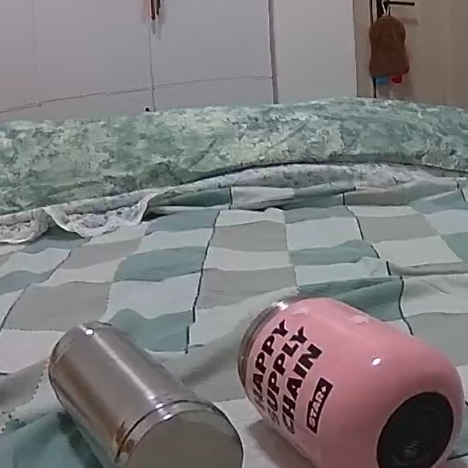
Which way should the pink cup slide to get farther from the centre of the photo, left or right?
right
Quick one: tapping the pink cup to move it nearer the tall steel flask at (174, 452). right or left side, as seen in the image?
right
